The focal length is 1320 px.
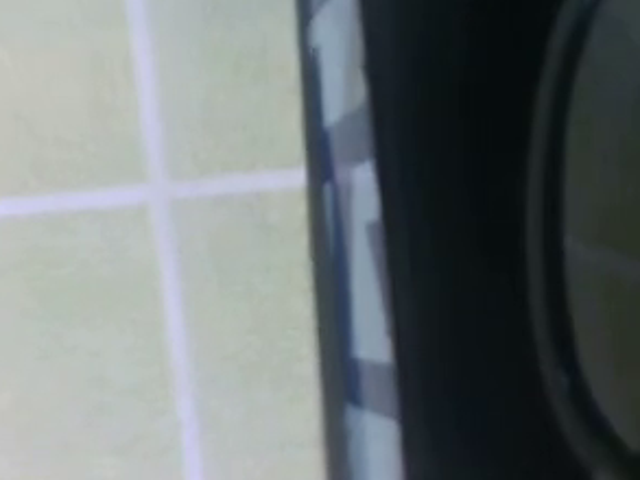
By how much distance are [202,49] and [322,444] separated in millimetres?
60

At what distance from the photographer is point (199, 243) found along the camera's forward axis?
19.2cm

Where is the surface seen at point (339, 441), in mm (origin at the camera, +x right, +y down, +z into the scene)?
(3, 30, 194)

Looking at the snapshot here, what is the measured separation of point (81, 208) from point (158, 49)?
0.083ft

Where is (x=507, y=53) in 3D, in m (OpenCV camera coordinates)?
(0.024, -0.024, 0.172)

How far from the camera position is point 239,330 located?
19.2cm

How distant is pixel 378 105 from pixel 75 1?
50 millimetres

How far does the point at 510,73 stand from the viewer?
0.17 m

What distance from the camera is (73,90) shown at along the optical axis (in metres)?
0.19

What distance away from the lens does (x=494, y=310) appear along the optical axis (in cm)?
16.4

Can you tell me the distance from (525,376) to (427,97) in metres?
0.04

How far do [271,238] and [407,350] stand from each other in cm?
3.8

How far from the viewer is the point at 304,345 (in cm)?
19.4

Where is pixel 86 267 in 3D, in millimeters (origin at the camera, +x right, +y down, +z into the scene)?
(-34, 4, 189)

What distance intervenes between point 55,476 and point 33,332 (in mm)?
21

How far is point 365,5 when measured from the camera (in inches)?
6.68

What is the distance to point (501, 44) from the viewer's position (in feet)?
0.56

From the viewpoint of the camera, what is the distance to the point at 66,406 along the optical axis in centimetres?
18.8
